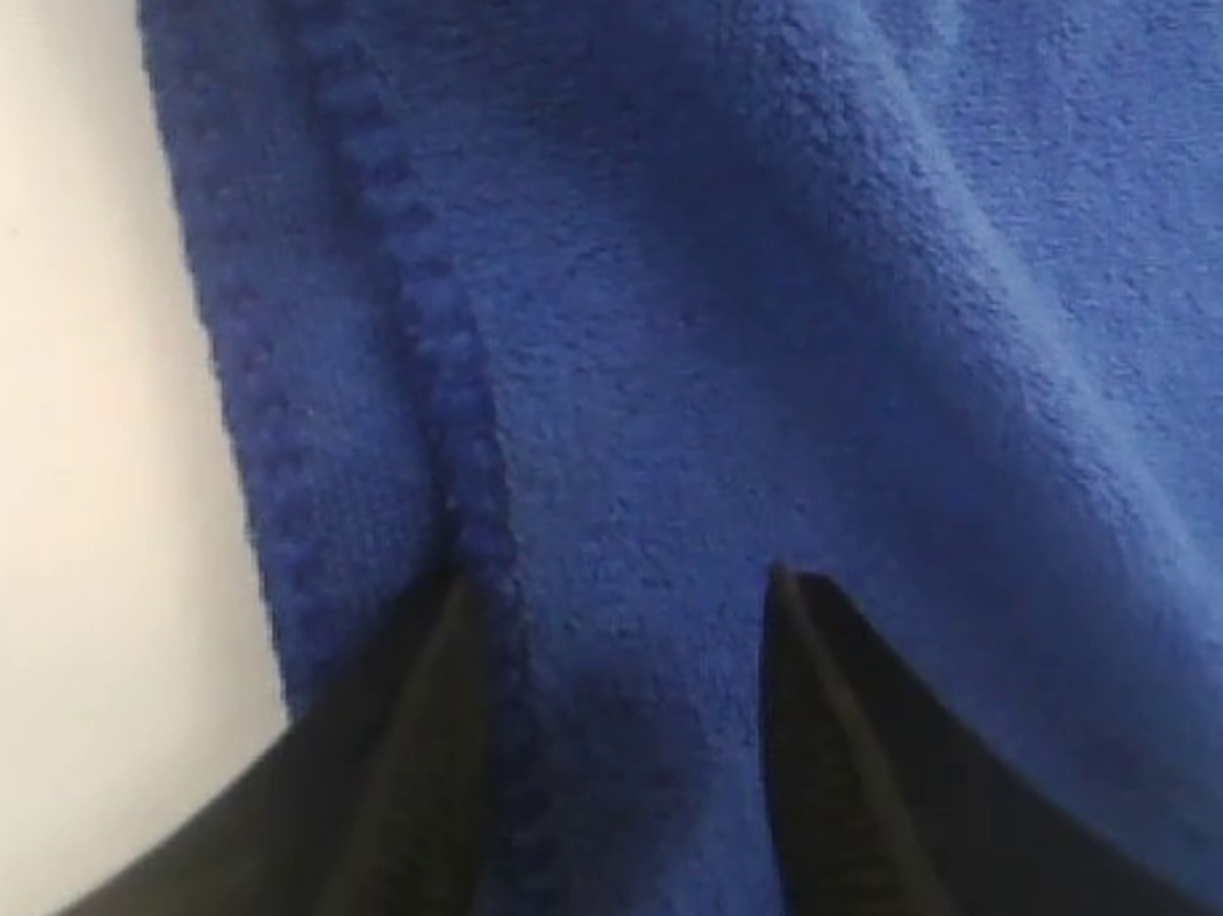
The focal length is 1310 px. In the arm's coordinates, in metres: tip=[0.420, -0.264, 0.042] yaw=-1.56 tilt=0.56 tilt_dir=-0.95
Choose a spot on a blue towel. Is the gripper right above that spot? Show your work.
Blue towel: at (887, 164)
Spot straight below the gripper: (616, 669)
Offset right in the picture ≈ 0.017 m
Offset up in the picture ≈ 0.046 m
Picture right, in the arm's axes = (cos(yaw), sin(yaw)) = (cos(-1.56), sin(-1.56)) = (0.011, -1.000)
Picture up, in the arm's axes = (-sin(yaw), cos(yaw)) = (1.000, 0.011)
Move = offset right * picture right + offset up * picture up = 0.017 * (0.011, -1.000) + 0.046 * (1.000, 0.011) = (0.046, -0.016) m
Goal = tip + move = (0.420, -0.264) + (0.046, -0.016) = (0.466, -0.280) m
Distance to move = sqrt(0.046^2 + (-0.016)^2) = 0.049 m
Lined up (within 0.02 m)? 0.049 >= 0.02, so no
